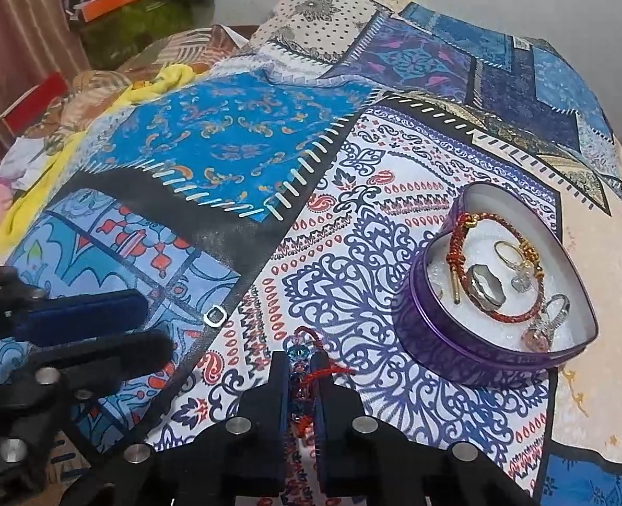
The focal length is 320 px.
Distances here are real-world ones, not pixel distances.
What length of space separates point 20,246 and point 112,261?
0.323ft

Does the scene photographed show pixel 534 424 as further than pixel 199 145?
No

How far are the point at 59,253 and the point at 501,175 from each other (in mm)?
298

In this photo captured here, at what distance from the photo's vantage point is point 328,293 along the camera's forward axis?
0.141m

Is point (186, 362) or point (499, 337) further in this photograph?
point (186, 362)

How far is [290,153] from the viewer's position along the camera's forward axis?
0.681ft

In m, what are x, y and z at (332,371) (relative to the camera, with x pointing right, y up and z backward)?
(0.008, -0.042, -0.110)

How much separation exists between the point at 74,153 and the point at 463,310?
0.399 meters

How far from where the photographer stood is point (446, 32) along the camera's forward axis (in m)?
0.524

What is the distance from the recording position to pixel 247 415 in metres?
0.079

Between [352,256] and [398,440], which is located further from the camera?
[352,256]

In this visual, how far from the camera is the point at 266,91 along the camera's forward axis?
0.885ft

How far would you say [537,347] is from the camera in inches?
4.02

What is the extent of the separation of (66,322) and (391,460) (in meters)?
0.117

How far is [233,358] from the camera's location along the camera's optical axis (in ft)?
0.423

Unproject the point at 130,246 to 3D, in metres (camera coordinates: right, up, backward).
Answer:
(-0.095, 0.005, -0.151)

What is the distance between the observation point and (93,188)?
18.1cm
